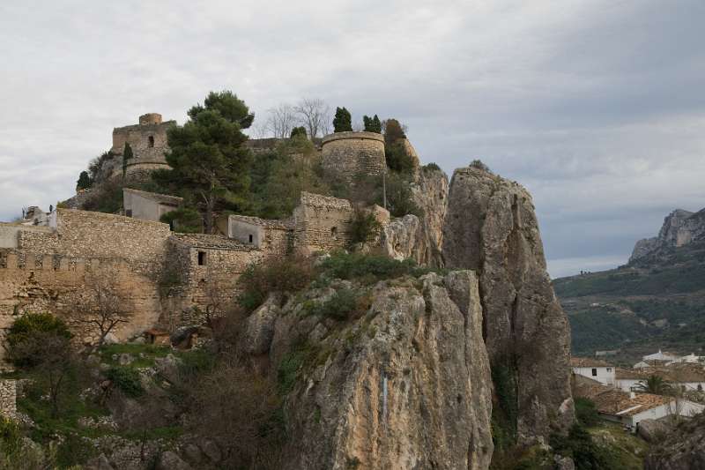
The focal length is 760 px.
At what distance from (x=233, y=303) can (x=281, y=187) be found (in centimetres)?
1222

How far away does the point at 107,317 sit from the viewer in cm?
2398

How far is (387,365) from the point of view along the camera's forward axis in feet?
62.7

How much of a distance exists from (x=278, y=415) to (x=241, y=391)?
1200 mm

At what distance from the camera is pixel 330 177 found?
42.7m

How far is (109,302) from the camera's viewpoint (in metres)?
24.3

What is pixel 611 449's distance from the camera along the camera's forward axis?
94.7 ft

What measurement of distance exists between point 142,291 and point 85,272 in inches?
83.8

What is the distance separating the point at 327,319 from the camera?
21.7 metres

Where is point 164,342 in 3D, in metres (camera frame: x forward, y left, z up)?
(25.39, 6.28, -3.59)

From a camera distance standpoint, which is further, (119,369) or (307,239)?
(307,239)

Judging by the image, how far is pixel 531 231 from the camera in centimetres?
3177

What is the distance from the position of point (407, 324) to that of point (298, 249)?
411 inches

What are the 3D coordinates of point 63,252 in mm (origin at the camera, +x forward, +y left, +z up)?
(24891, 9470, -577)

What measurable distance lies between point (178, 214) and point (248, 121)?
10.5 metres

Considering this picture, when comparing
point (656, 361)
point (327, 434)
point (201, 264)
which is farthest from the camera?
point (656, 361)

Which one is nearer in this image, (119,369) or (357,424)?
(357,424)

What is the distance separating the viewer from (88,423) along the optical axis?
20.2 meters

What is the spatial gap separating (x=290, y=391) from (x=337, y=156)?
993 inches

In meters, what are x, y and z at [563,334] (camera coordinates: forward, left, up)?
(29.80, -8.27, -3.90)

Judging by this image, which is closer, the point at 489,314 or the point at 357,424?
the point at 357,424

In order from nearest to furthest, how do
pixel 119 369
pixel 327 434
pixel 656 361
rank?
pixel 327 434, pixel 119 369, pixel 656 361

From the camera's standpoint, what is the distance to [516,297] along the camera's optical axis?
30.5 metres
